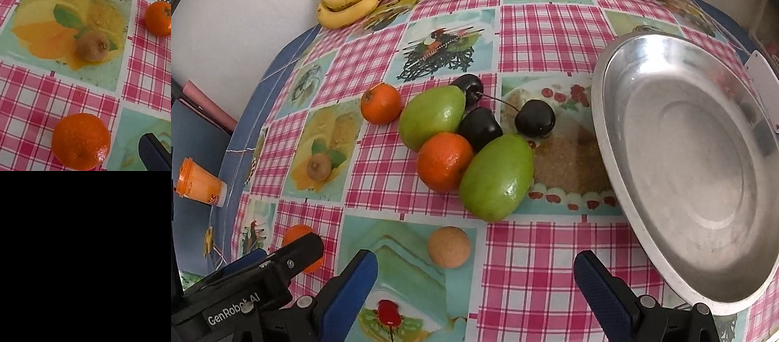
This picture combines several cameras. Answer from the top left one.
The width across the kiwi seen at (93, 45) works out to 2.8 cm.
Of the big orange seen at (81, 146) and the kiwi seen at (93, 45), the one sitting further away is the kiwi.
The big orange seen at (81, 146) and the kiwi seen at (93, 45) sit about 7.4 cm from each other.
